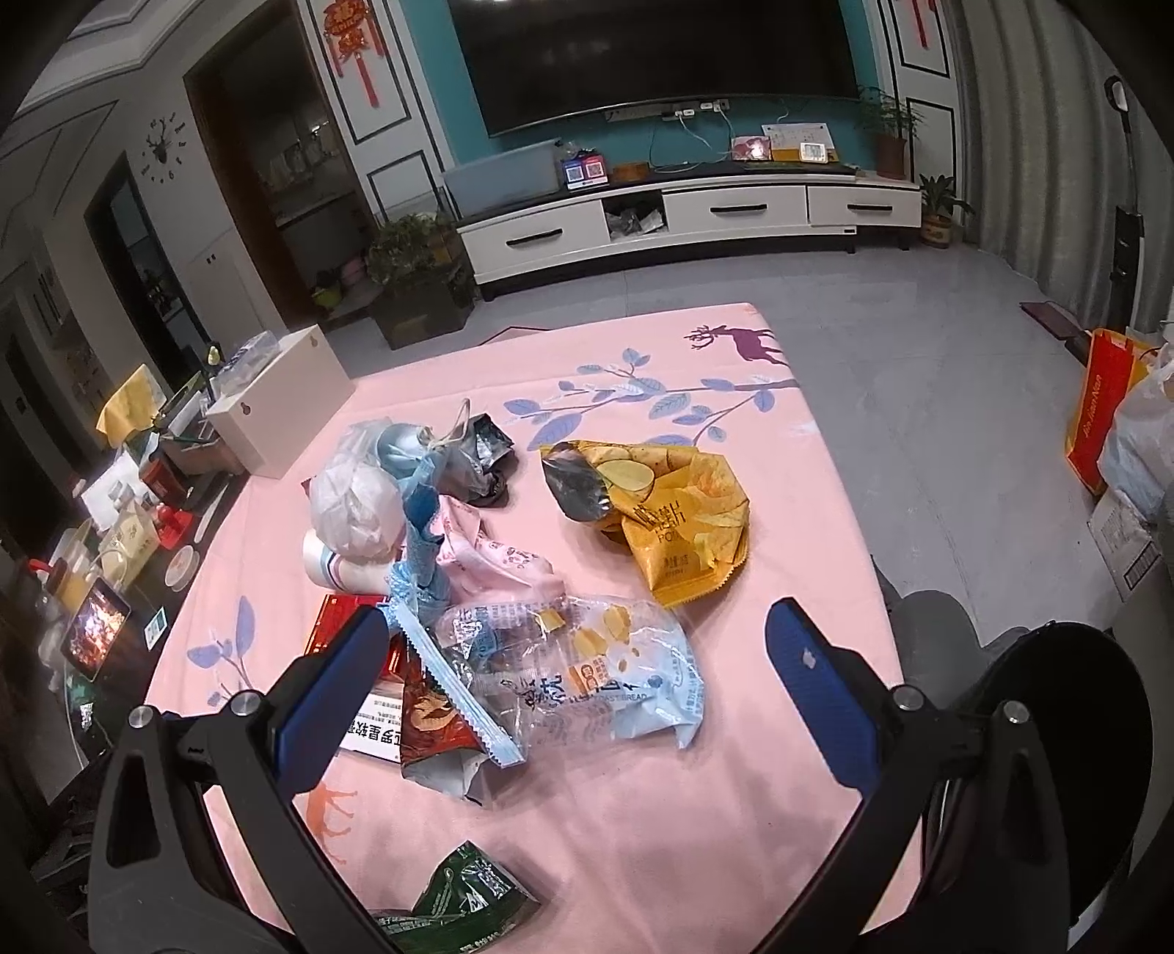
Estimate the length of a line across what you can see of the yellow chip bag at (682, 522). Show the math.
Physical span: about 11.5 cm
Endpoints: (596, 441), (736, 573)
Apparent span = sqrt((736 - 596)^2 + (573 - 441)^2) = 192 px
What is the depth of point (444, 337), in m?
1.781
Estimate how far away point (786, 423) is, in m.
0.351
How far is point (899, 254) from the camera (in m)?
1.479
